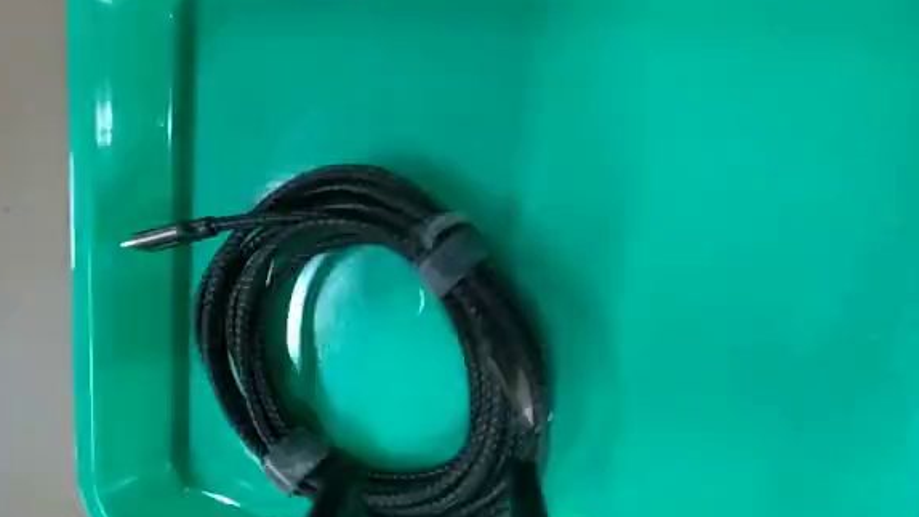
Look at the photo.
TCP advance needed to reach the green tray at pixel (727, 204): 1.2 inches.
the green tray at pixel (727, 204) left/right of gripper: Right.
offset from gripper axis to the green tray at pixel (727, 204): Right: 3.2 inches, up: 2.8 inches.
